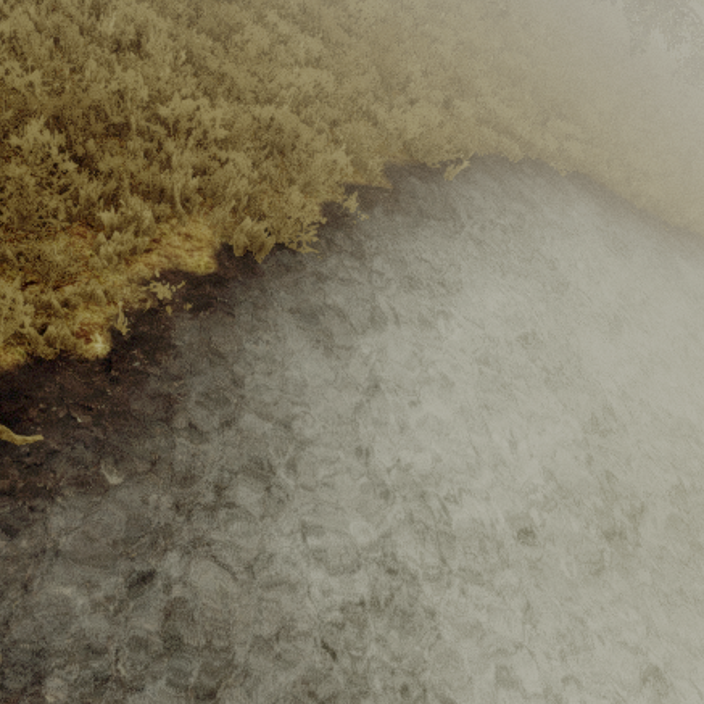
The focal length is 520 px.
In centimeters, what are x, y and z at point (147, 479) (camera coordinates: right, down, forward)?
(-148, 94, 402)

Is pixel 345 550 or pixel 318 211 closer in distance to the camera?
pixel 345 550

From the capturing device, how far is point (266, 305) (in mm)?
5479

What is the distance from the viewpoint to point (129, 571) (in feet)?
12.0

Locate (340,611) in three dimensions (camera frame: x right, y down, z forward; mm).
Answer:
(-66, 2021, 4062)

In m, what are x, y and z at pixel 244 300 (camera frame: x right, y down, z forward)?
(-1.06, -0.52, 5.39)

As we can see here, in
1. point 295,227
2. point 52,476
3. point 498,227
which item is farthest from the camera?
point 498,227

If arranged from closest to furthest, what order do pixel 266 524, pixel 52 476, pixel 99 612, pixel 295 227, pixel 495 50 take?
1. pixel 99 612
2. pixel 52 476
3. pixel 266 524
4. pixel 295 227
5. pixel 495 50

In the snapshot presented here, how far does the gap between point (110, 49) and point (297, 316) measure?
4.18m

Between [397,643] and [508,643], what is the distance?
112 centimetres

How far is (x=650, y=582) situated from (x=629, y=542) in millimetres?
465

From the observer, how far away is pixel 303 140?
6.47m

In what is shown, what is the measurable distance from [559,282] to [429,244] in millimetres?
2757

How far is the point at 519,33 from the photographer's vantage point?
15.3 metres

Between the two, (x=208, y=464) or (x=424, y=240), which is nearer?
(x=208, y=464)

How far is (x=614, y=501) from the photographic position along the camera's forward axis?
20.0 ft

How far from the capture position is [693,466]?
7229 millimetres

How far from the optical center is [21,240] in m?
4.72

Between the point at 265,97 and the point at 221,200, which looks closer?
the point at 221,200

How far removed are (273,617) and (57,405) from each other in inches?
87.0

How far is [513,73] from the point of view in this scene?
41.4ft

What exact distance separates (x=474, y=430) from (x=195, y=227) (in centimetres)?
373

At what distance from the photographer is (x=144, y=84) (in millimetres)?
5938
